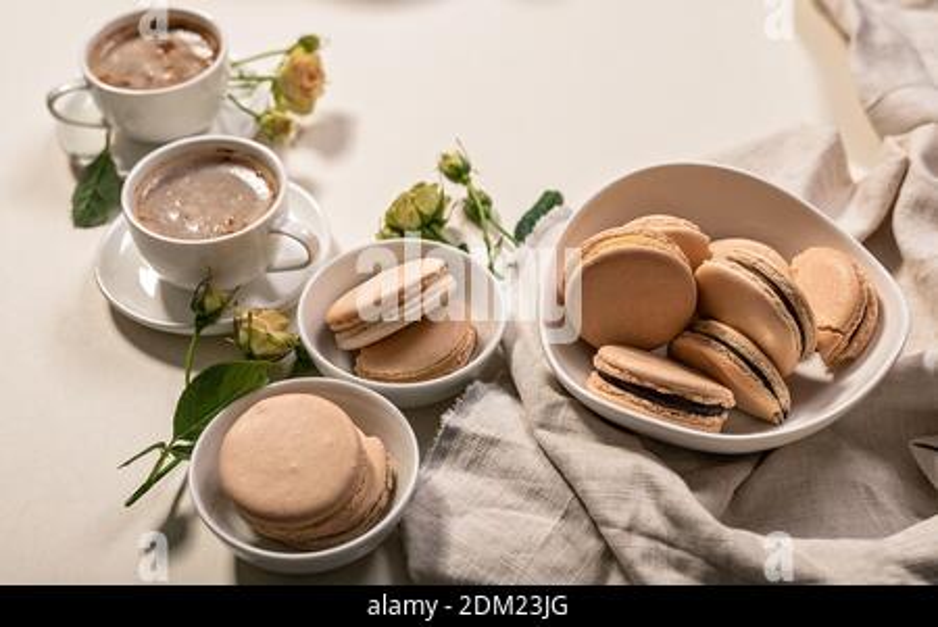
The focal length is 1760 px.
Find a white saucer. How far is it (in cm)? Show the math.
Position in the image: (176, 301)
Edge pixels: (103, 292), (330, 253)
Size in pixels = √((330 - 103)² + (292 - 253)²) = 230 px
True size ≈ 10.7 cm
Depth = focal length × true size / size in pixels = 1760 × 10.7 / 230 = 81.9 cm
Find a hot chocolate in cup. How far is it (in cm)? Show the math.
Position in the image: (211, 211)
Edge pixels: (121, 192), (315, 236)
Size in pixels = √((315 - 121)² + (236 - 192)²) = 199 px
True size ≈ 9.1 cm
Depth = focal length × true size / size in pixels = 1760 × 9.1 / 199 = 80.5 cm
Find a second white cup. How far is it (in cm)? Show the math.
Position in the image: (219, 248)
Edge pixels: (121, 201), (317, 248)
Size in pixels = √((317 - 121)² + (248 - 201)²) = 202 px
True size ≈ 9.1 cm
Depth = focal length × true size / size in pixels = 1760 × 9.1 / 202 = 79.3 cm
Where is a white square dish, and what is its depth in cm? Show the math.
Position in the image: (751, 221)
Edge pixels: (584, 205), (876, 384)
Size in pixels = √((876 - 584)² + (384 - 205)²) = 342 px
True size ≈ 15.5 cm
Depth = focal length × true size / size in pixels = 1760 × 15.5 / 342 = 79.8 cm
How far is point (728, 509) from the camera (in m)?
0.741
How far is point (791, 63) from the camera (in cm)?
95.3
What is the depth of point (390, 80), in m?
0.947
